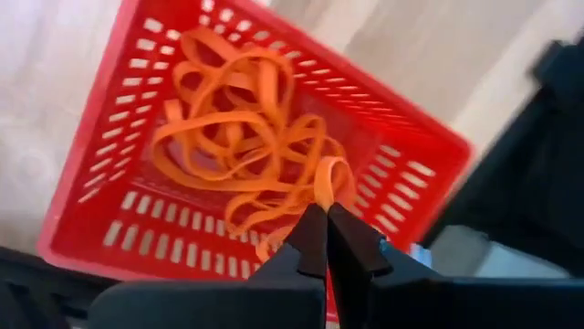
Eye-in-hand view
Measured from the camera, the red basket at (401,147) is 7 inches away.
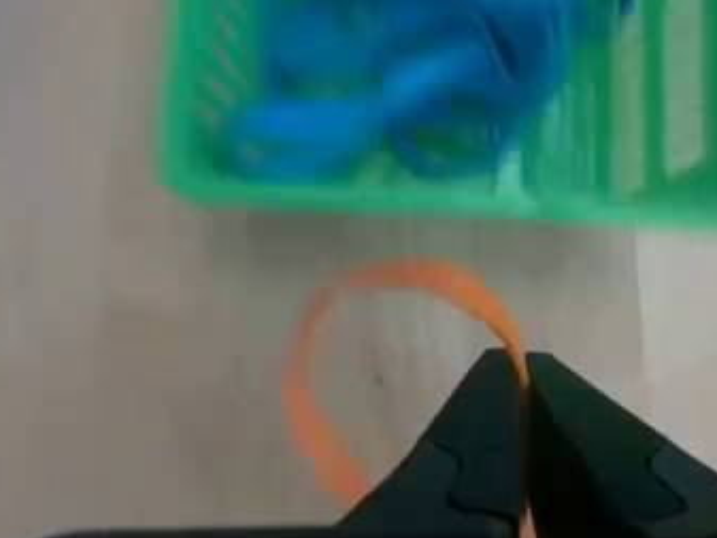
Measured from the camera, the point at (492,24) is 6 inches away.
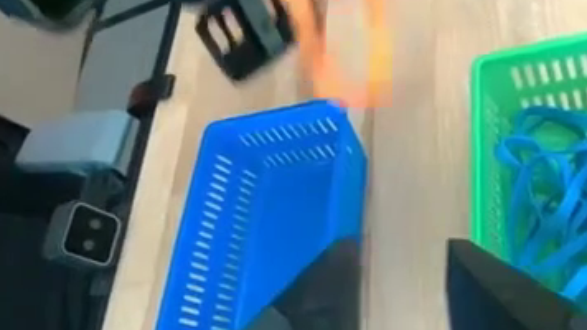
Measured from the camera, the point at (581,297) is 9 inches away.
